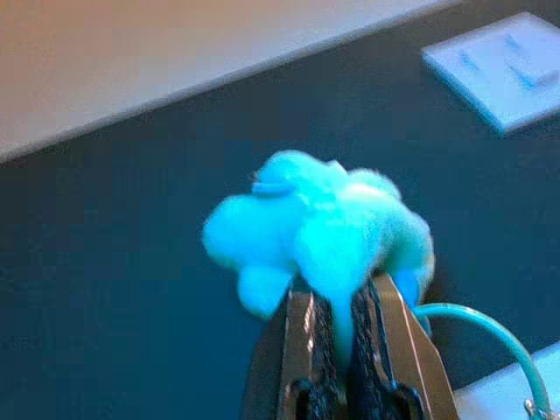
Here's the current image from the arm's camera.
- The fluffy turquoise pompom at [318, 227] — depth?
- 92 mm
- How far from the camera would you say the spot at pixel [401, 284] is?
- 105 mm
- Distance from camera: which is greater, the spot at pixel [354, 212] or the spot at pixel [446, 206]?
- the spot at pixel [446, 206]
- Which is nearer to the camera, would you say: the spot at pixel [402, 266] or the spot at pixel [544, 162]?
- the spot at pixel [402, 266]
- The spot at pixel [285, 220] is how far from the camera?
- 106 mm
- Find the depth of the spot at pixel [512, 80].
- 234 mm
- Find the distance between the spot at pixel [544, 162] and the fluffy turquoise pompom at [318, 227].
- 180 mm
